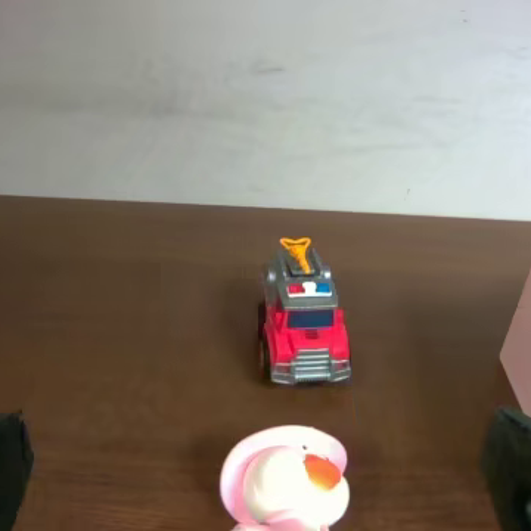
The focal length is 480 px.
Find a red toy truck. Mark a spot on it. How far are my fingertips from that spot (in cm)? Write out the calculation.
Where the fingertips would meet: pixel (254, 436), depth ≈ 9.5 cm
Red toy truck: pixel (306, 347), depth ≈ 33.4 cm
Forward = object depth − fingertip depth = 33.4 − 9.5 = 23.9 cm
Right of the fingertips ≈ 3.3 cm
Down from the fingertips ≈ 2.2 cm
Straight-line distance = √(forward² + right² + down²) = √(23.9² + 3.3² + 2.2²) = 24.2 cm
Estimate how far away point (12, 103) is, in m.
0.592
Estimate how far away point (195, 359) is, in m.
0.370
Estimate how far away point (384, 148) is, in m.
0.580
